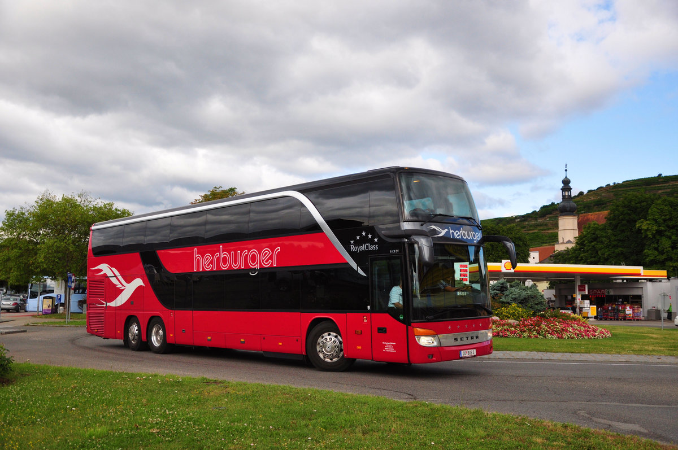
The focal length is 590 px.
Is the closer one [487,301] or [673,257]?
[487,301]

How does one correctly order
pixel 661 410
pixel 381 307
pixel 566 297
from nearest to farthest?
pixel 661 410 → pixel 381 307 → pixel 566 297

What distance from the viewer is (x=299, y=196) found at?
44.3 feet

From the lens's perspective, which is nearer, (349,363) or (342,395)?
(342,395)

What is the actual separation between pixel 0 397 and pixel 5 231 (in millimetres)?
40886

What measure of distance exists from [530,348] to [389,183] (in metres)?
9.36

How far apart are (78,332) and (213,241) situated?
15322 millimetres

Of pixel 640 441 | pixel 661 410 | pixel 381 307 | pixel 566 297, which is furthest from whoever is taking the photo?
pixel 566 297

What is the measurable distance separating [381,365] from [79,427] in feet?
28.9

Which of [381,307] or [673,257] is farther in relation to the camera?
[673,257]

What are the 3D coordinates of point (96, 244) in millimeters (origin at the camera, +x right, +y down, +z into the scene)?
(-8114, 642, 19797)

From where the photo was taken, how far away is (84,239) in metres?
43.0

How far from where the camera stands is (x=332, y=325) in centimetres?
1267

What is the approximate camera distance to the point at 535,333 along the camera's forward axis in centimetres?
2216

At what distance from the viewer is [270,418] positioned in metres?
6.89

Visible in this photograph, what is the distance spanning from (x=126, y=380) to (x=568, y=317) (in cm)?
1951

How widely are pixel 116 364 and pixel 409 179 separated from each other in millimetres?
8254

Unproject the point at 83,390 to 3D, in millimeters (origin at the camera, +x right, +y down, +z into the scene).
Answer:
(-3757, 2446, 8719)

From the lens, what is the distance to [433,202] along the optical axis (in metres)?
11.9

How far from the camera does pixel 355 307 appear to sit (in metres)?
12.2

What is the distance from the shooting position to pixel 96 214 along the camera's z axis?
44.0 metres

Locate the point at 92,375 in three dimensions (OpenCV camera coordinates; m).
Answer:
(-4.38, 2.68, 10.51)

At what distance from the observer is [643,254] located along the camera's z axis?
2574 inches
